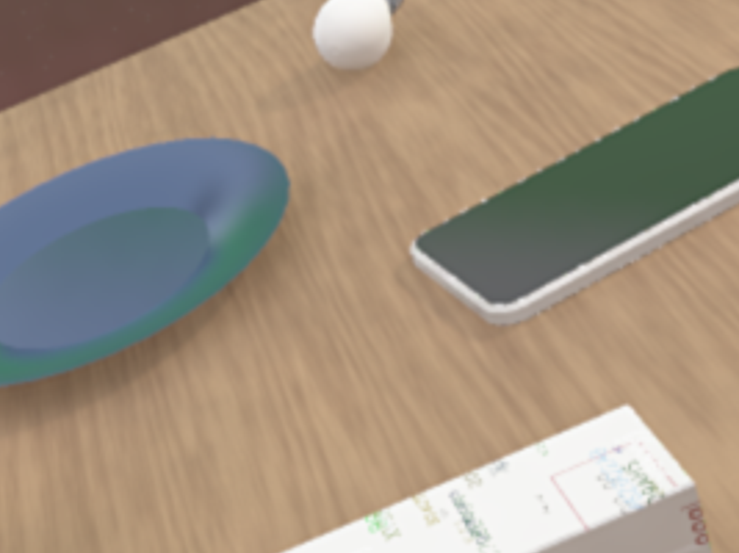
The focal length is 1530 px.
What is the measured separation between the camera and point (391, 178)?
2.087 feet

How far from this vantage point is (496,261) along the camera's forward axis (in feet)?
1.77

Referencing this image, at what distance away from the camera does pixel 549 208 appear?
0.56m

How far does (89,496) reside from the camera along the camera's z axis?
51.0cm

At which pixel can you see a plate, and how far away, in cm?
[89,264], 64.9 cm

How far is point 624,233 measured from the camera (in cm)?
53.0

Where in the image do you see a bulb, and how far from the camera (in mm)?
(358, 26), 715 mm

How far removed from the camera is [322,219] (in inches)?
24.61

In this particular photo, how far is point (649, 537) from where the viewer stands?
370 mm

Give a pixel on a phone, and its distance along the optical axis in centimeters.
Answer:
(632, 192), 55.1 centimeters
